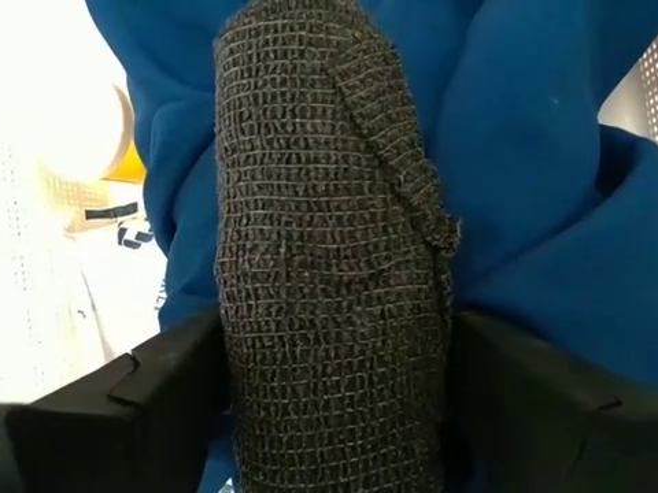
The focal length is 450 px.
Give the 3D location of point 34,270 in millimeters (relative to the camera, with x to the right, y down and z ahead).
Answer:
(-137, 11, 193)

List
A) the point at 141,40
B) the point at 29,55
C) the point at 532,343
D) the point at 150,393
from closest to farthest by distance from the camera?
the point at 150,393 → the point at 532,343 → the point at 141,40 → the point at 29,55

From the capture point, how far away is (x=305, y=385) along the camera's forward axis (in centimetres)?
8.6

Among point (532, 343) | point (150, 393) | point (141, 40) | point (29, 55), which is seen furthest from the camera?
point (29, 55)

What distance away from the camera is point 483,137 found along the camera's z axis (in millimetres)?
102

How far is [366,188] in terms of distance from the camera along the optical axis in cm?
9.1

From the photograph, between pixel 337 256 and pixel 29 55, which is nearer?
pixel 337 256

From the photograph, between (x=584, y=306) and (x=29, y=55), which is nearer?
(x=584, y=306)

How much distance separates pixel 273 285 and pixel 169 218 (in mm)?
53

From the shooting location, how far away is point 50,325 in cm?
19.5

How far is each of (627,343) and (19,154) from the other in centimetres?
23.4

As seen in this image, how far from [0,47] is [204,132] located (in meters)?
0.14

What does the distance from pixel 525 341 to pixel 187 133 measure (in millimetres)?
96

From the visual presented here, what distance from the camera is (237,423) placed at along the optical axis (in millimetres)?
89

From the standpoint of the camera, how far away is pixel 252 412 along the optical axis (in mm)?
86

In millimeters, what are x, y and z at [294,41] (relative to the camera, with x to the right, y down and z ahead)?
(-7, -40, 86)

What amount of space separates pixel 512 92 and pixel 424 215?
36 millimetres

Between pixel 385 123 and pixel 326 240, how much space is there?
0.03 m

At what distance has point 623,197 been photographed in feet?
0.33

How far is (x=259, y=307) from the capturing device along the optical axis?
8.5 centimetres

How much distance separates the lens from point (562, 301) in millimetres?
96

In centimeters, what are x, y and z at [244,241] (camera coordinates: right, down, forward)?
(-1.7, -0.1, 8.7)

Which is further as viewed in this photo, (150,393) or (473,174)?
(473,174)
